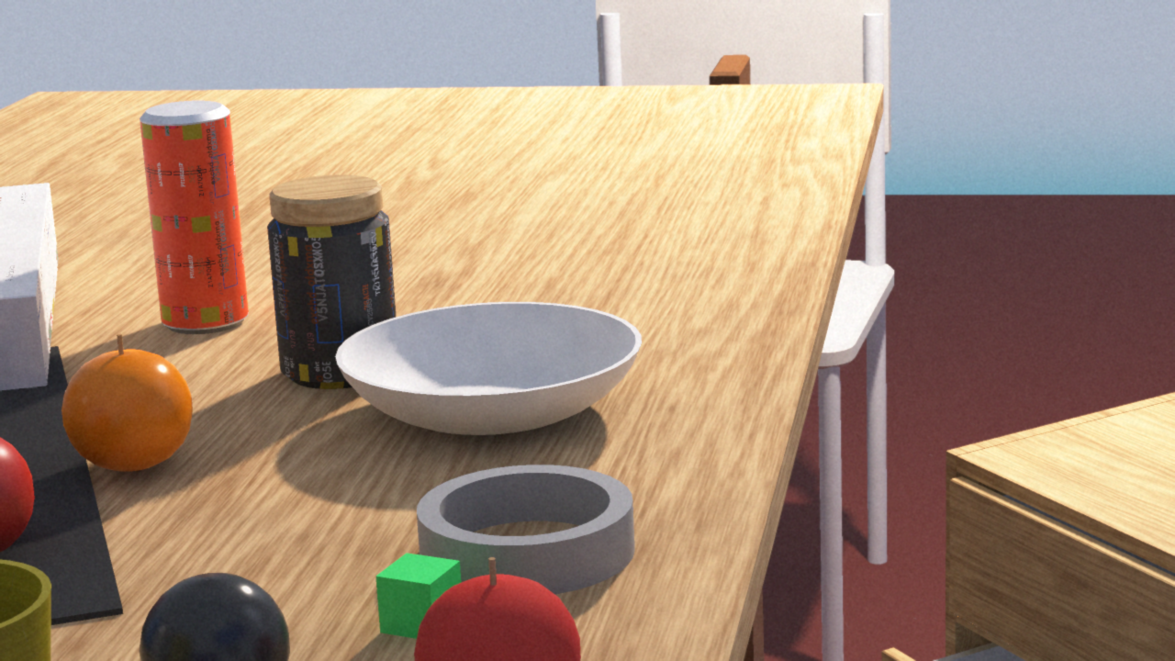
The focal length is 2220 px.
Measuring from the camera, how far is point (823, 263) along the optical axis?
1.425 meters

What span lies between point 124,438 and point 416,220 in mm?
530

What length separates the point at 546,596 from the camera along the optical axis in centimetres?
81.9

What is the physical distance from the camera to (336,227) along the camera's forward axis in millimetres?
1198

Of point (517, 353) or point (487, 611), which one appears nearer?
point (487, 611)

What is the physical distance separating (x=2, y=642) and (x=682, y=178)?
1.004 metres

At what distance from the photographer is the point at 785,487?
1.111 m

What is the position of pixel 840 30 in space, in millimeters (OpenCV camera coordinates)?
(353, -418, 3093)

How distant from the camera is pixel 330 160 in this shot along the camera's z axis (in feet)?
5.852

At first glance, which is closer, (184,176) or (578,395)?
(578,395)

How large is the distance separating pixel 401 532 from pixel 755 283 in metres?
0.431

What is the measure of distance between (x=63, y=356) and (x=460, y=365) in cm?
25.3

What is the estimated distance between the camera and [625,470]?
1.086 metres

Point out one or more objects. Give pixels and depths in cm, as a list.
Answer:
- block (412,591): 90.6 cm
- can (195,216): 131.3 cm

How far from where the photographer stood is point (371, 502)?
1060 mm

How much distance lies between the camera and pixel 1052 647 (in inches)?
67.67

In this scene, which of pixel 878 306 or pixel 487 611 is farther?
pixel 878 306

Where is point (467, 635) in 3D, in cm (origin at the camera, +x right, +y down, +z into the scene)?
(-4.3, 11.0, 80.1)
